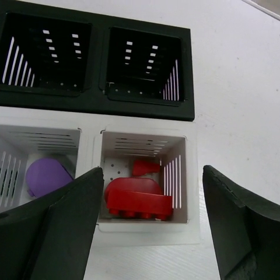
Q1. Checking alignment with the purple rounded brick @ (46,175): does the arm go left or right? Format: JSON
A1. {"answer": "left"}

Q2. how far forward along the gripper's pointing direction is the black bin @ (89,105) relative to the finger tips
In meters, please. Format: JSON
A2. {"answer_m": 0.072}

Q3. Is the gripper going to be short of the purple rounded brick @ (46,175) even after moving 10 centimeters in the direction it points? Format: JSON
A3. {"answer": false}

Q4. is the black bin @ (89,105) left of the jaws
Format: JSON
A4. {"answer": true}

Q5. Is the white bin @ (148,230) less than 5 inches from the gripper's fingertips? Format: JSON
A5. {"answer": true}

